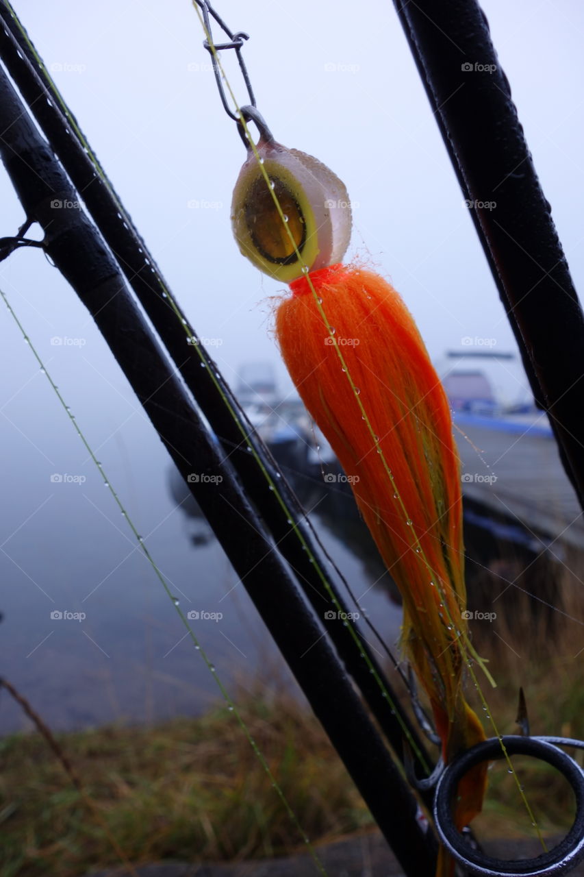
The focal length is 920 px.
Relative to the camera, the lure head with eye at <300, 210> sits at a depth of 6.6 inches.
From the lens, the fishing fly lure at <374, 417> is about 7.1 inches away.
The real-world distance between the fishing fly lure at <374, 417> and the lure head with eye at <300, 210> is approximately 1.7 inches.
